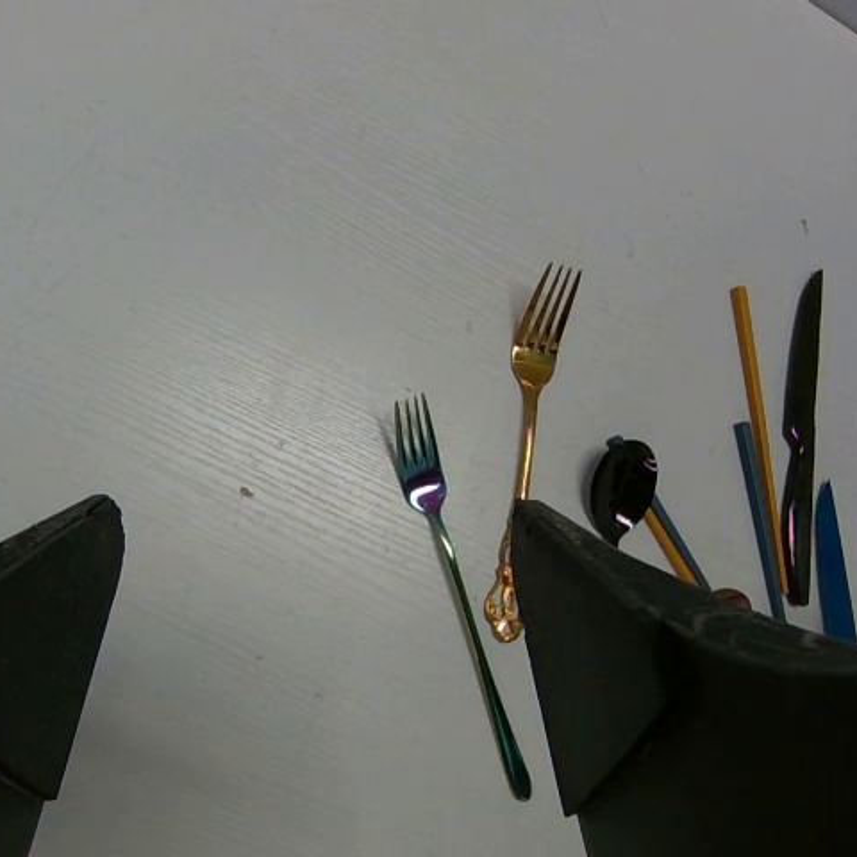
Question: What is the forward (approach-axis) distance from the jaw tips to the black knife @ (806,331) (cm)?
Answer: 25.1 centimetres

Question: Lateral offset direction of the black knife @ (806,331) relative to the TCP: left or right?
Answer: Right

